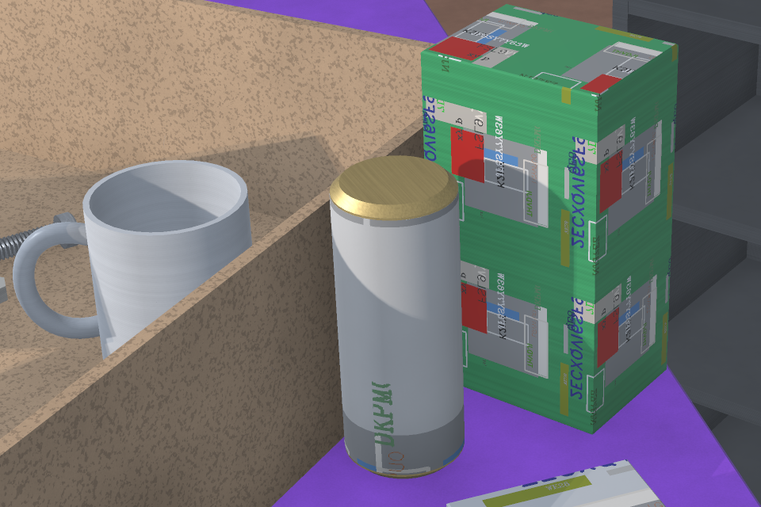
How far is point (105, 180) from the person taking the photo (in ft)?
2.91

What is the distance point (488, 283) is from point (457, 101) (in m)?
0.09

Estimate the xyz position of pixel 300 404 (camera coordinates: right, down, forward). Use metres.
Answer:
(-0.034, 0.065, 0.812)

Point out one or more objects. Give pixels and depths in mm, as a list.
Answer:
- can [399,314]: 779 mm

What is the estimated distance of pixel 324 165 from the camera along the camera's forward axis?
100.2 centimetres

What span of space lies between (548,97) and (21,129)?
0.43 m

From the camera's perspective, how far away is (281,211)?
3.387ft

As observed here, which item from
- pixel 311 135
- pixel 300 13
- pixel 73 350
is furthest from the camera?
pixel 300 13

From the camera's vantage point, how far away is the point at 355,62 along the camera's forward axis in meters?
0.96

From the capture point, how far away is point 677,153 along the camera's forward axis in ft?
6.65

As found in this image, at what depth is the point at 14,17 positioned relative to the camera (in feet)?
3.52

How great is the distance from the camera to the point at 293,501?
2.667 ft

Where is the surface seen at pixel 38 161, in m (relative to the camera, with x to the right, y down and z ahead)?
(-0.200, -0.054, 1.110)

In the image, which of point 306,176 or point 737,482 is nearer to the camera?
point 737,482

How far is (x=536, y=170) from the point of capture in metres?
0.80

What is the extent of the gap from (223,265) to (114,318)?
0.189 feet

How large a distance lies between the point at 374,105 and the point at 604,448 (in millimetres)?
230

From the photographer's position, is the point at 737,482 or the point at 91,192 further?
the point at 91,192
